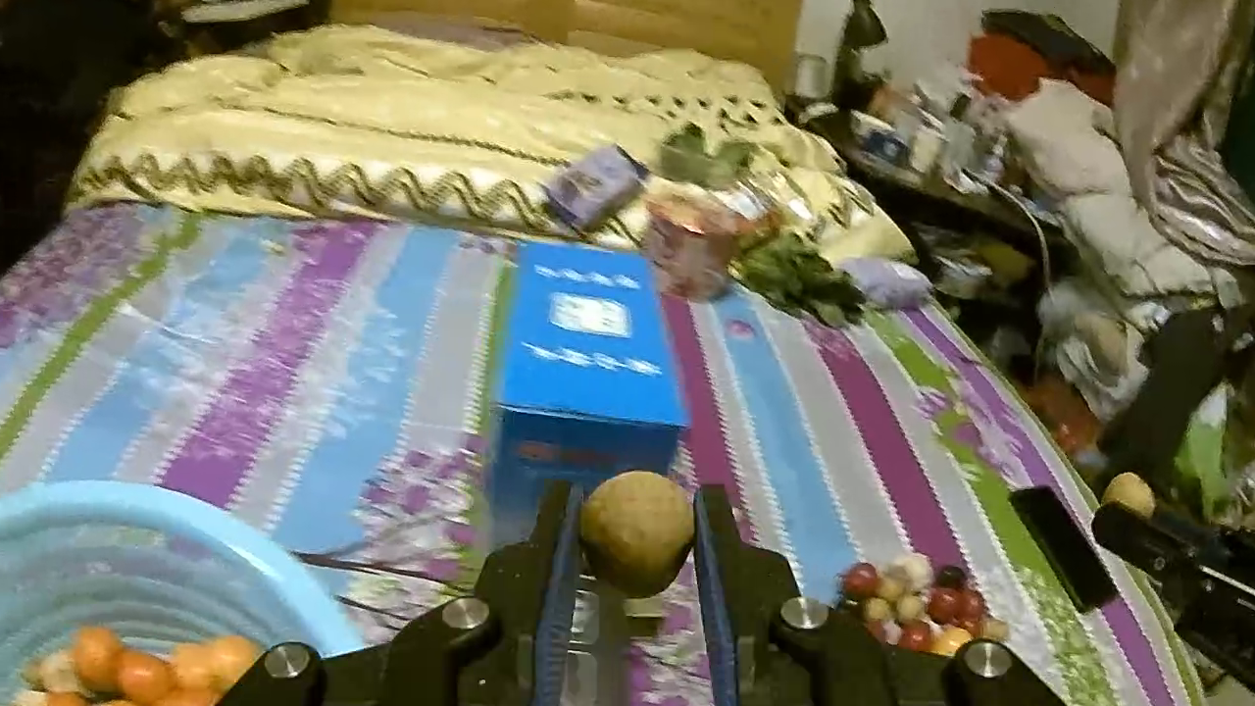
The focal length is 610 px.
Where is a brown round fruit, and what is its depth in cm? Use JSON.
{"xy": [637, 545], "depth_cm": 10.6}
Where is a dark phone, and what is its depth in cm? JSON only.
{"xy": [1064, 558], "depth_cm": 46.6}
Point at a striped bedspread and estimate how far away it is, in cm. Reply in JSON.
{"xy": [274, 372], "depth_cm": 48.0}
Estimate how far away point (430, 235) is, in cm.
74.1
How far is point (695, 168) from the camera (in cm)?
94.0
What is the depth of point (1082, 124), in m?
1.317
